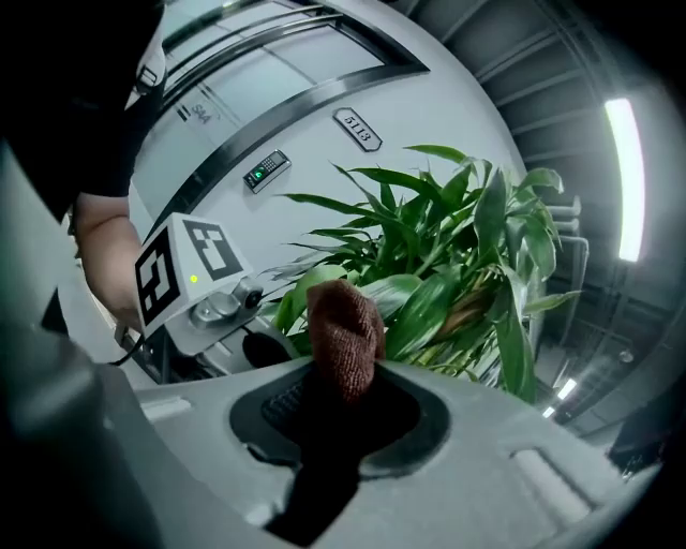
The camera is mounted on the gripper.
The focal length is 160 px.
> Please compute the straight-line distance between the cloth at [345, 331] and the spot at [394, 262].
a. 11.3 cm b. 26.5 cm c. 17.3 cm d. 40.7 cm
b. 26.5 cm
> Say the depth of the cloth at [345, 331].
a. 16.0 cm b. 2.7 cm c. 4.9 cm d. 8.9 cm
d. 8.9 cm
> How much distance separates the camera from the spot at [226, 339]?
a. 3.2 cm b. 5.7 cm c. 9.9 cm d. 1.8 cm
c. 9.9 cm
